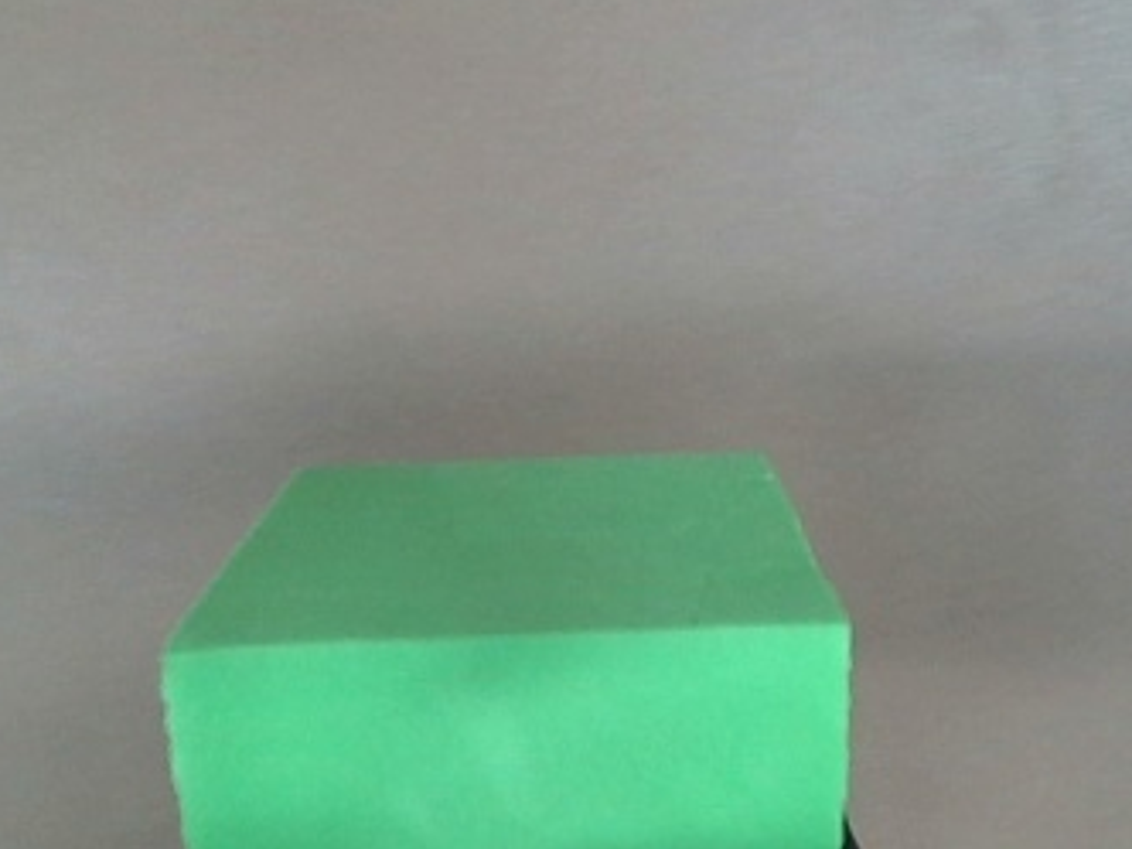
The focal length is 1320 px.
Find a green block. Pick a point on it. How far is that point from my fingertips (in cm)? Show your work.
Where the fingertips would meet: at (538, 847), depth ~ 16.4 cm
Green block: at (506, 717), depth ~ 11.5 cm
Ahead = object depth - fingertip depth = 11.5 - 16.4 = -4.9 cm
Right of the fingertips ~ 0.0 cm
Down from the fingertips ~ -2.9 cm
Distance = sqrt(ahead**2 + right**2 + down**2) = sqrt((-4.9)**2 + 0.0**2 + (-2.9)**2) = 5.7 cm
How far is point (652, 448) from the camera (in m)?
0.268
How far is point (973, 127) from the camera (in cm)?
25.5
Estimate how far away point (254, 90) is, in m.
0.269
